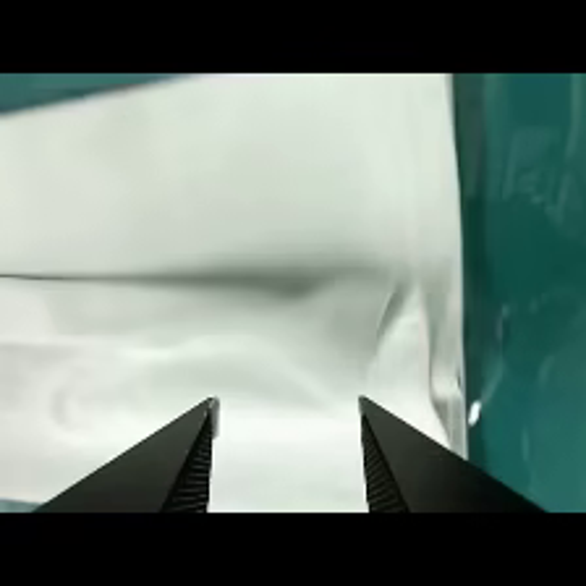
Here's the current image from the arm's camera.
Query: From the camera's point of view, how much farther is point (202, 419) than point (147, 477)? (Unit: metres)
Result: 0.032 m
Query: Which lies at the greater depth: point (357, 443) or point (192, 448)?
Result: point (357, 443)
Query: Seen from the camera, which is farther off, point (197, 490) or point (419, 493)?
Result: point (197, 490)
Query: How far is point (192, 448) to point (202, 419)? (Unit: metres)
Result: 0.013 m
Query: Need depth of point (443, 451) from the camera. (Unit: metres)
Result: 0.127 m
